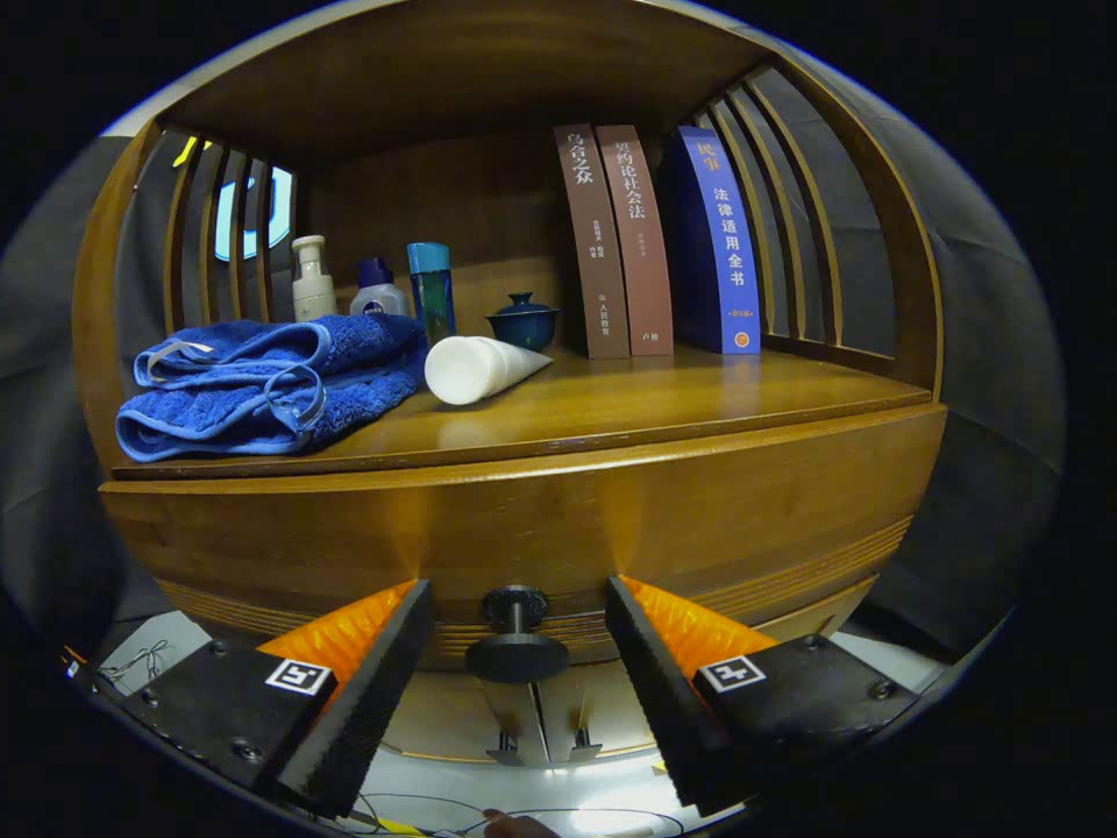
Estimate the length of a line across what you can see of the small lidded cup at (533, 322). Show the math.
Real size ≈ 6.0 cm
Edge pixels: (497, 310), (556, 330)
Apparent size = sqrt((556 - 497)^2 + (330 - 310)^2) = 62 px
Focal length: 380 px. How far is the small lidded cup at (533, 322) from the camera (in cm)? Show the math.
Depth = focal length * real size / apparent size = 380 * 6.0 / 62 = 36.8 cm
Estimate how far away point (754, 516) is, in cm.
12.7
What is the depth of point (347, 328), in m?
0.172
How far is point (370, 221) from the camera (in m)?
0.405
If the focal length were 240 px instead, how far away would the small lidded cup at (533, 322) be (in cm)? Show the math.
Depth = focal length * real size / apparent size = 240 * 6.0 / 62 = 23.2 cm
